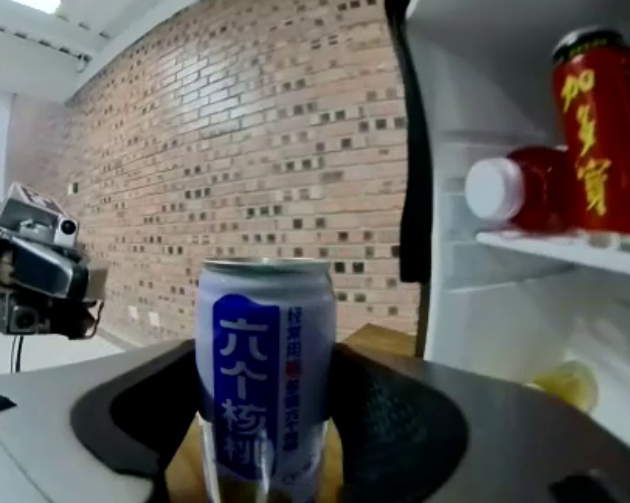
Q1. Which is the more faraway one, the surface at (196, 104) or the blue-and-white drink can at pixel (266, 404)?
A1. The surface at (196, 104)

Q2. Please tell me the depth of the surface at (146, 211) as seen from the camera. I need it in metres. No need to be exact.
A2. Approximately 1.23 m

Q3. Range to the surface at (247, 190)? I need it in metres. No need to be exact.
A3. Approximately 1.04 m

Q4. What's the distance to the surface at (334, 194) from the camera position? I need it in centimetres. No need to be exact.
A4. Approximately 94 cm

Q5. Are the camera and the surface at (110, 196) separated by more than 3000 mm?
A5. Nope

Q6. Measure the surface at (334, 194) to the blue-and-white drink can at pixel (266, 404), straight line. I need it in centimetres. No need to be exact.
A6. Approximately 92 cm

